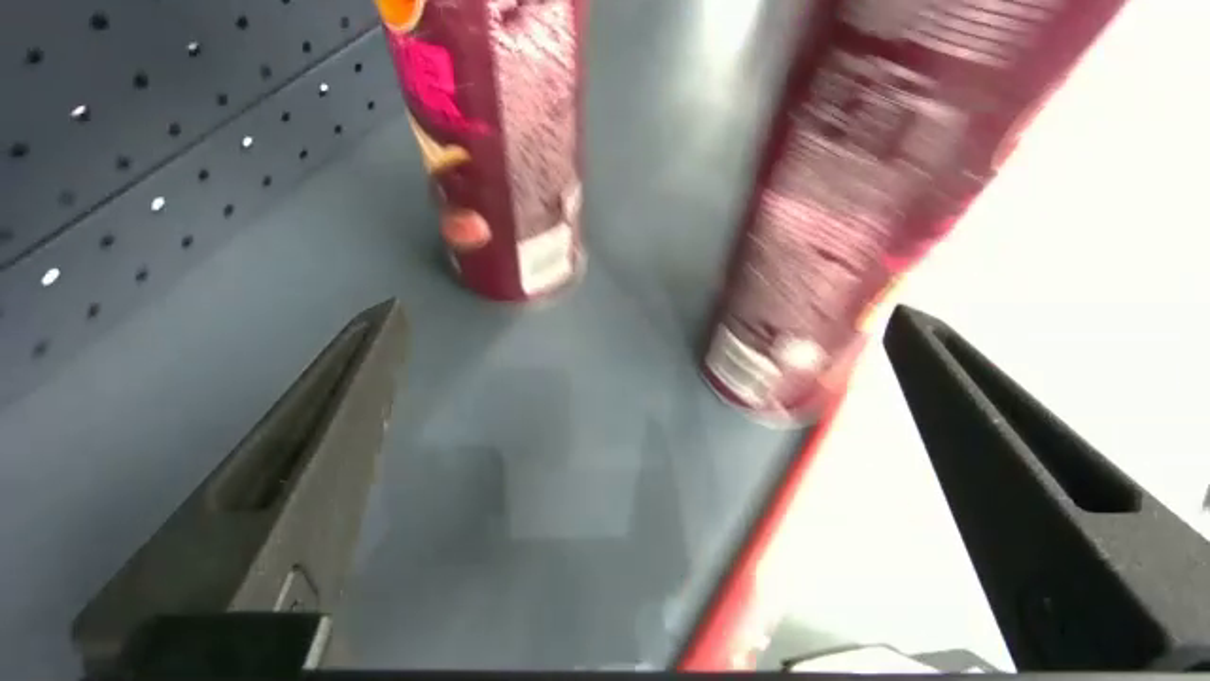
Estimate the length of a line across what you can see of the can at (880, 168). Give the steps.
Real size ≈ 6.1 cm
Edges: (781, 95), (953, 222)
Apparent size = √((953 - 781)² + (222 - 95)²) = 214 px
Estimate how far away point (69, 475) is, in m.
0.272
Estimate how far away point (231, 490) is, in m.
0.081
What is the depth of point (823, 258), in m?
0.199
